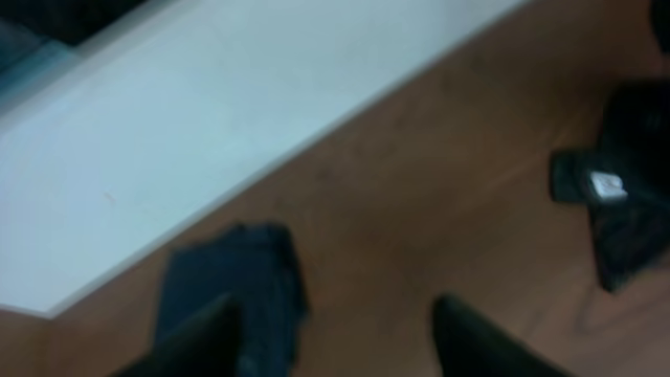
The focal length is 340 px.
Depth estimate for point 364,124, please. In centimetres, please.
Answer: It's 75.8 cm away.
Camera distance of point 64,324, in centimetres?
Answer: About 76.4 cm.
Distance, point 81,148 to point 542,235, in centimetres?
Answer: It's about 76.6 cm.
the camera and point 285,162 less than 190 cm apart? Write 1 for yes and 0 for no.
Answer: 1
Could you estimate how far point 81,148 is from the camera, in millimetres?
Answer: Maybe 571 mm.
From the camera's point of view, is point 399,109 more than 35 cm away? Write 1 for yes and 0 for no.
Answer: 1
